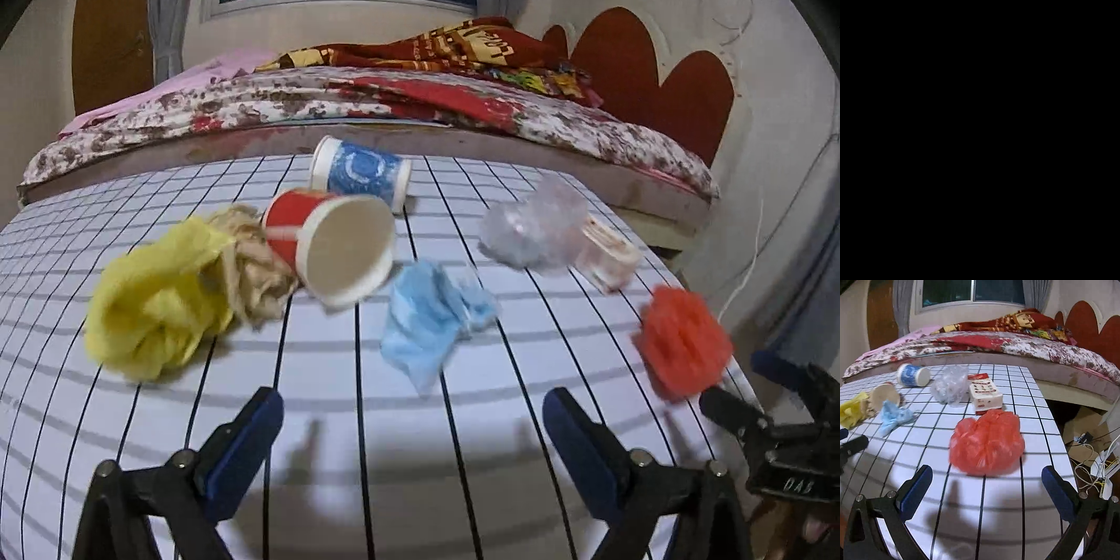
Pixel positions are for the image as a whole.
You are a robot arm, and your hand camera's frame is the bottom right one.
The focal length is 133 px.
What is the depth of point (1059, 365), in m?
0.465
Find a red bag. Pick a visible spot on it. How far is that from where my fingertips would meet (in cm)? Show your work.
Where the fingertips would meet: at (987, 465), depth ≈ 12.9 cm
Red bag: at (987, 443), depth ≈ 13.1 cm
Ahead = object depth − fingertip depth = 13.1 − 12.9 = 0.2 cm
Right of the fingertips ≈ 0.0 cm
Down from the fingertips ≈ -2.1 cm
Total distance = √(ahead² + right² + down²) = √(0.2² + 0.0² + (-2.1)²) = 2.1 cm
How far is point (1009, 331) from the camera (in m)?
1.006
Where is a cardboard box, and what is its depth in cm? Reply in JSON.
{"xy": [1084, 430], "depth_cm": 74.5}
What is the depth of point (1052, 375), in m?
0.504
